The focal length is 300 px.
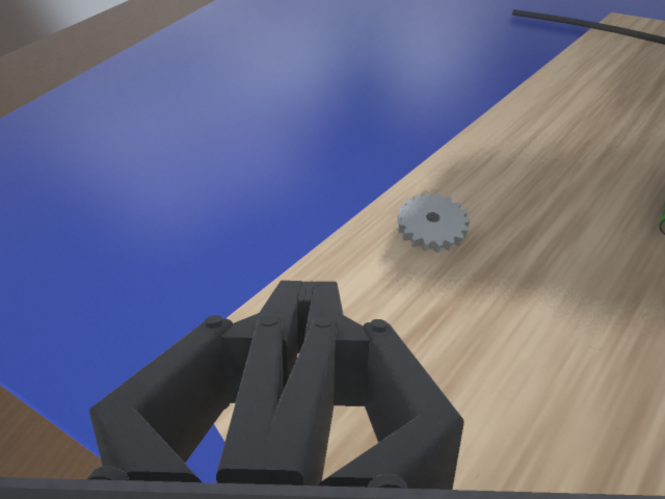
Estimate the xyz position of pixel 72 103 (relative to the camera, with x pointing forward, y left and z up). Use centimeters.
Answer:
(36.2, 31.1, 17.4)

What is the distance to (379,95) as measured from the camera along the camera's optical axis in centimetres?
31.6

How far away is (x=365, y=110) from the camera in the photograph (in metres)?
0.301

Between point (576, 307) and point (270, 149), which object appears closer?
point (576, 307)

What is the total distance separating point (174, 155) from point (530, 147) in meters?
0.310

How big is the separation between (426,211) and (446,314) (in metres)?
0.071

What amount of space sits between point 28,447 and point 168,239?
118.5cm

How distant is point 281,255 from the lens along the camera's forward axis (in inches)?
8.02

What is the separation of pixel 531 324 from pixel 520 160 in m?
0.140

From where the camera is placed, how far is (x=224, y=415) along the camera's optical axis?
0.483 feet

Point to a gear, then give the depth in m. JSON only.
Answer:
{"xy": [427, 231], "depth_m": 0.194}

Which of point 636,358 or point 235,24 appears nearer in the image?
point 636,358

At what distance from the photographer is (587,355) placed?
0.493ft

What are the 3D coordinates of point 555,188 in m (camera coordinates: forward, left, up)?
(0.217, -0.159, 0.043)

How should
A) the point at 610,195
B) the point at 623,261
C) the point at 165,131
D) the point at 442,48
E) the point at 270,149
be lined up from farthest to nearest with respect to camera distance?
the point at 442,48, the point at 165,131, the point at 270,149, the point at 610,195, the point at 623,261

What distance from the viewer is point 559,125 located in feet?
0.851

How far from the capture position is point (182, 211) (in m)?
0.236

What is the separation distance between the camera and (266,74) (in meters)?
0.366
